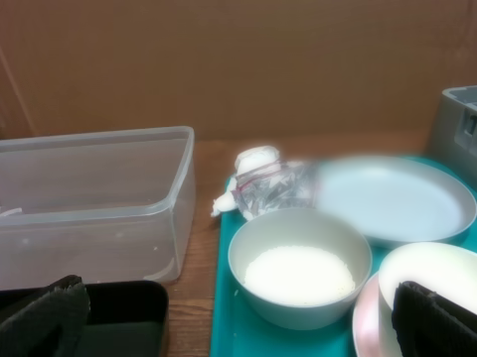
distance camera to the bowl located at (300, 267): 12.0 in
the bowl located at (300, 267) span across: 4.6 in
